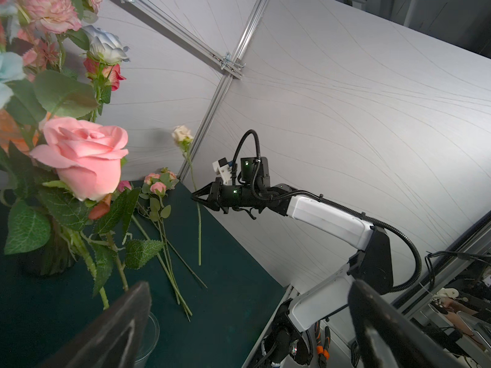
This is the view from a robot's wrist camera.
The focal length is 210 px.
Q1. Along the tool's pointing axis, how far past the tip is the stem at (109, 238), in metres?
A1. 0.099 m in the pointing direction.

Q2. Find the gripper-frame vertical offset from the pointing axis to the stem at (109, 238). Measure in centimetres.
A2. Go 5.6 cm down.

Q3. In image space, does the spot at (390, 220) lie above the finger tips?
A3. Yes.

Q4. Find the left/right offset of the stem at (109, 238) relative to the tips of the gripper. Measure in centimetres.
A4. Around 13.6 cm to the left.

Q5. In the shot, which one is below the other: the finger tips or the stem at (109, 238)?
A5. The finger tips appear below the stem at (109, 238) in the shot.

